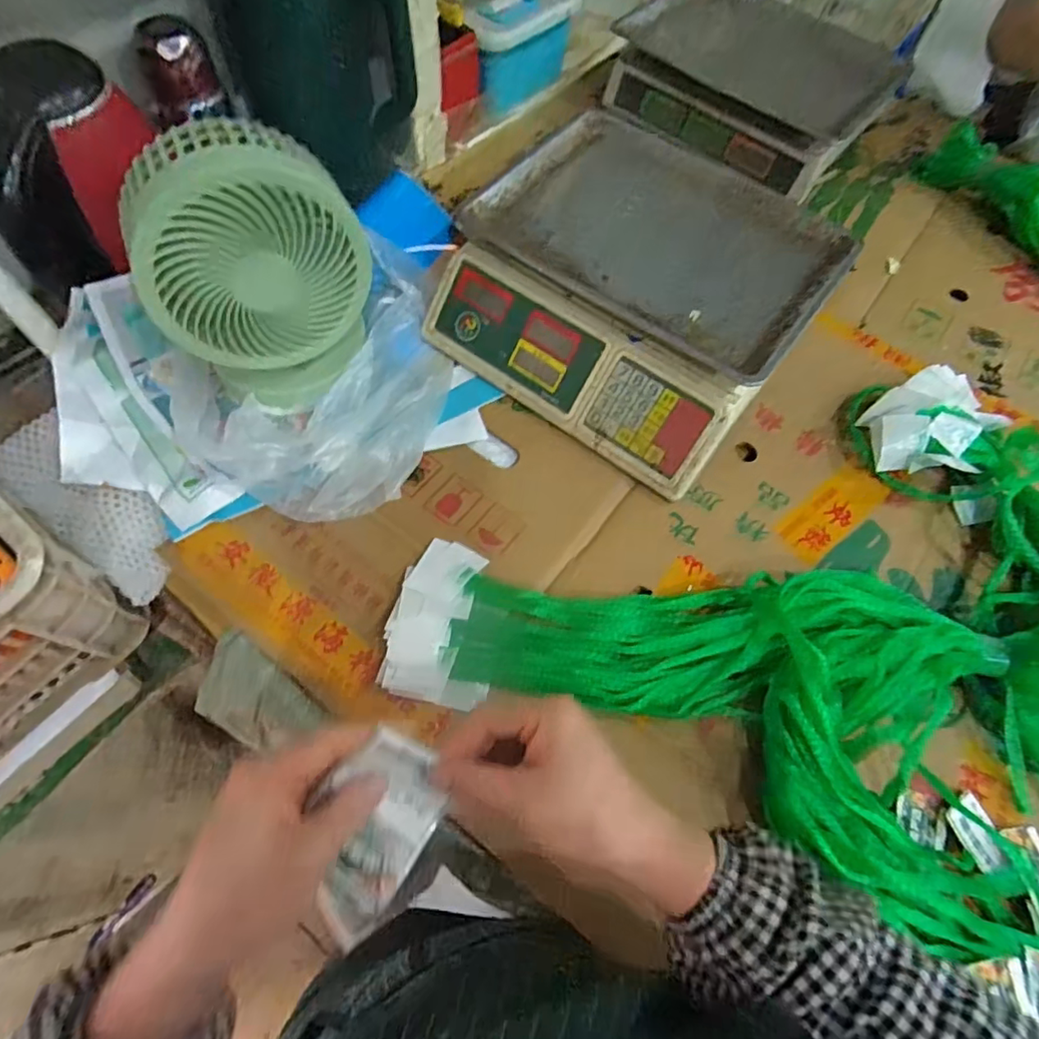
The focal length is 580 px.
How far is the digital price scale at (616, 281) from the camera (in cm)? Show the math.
Edge pixels: (462, 205), (754, 399)
True size ≈ 36.8 cm
Size in pixels = sqrt((754 - 462)^2 + (399 - 205)^2) = 351 px
Distance = focal length * true size / size in pixels = 580 * 36.8 / 351 = 60.8 cm
